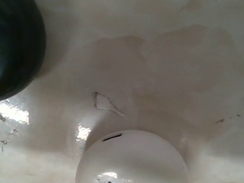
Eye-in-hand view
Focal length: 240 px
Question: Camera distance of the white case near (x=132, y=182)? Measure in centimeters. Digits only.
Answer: 9.1

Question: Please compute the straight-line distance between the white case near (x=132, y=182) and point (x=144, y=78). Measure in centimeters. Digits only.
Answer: 4.2

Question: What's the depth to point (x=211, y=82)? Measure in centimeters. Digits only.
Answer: 9.9

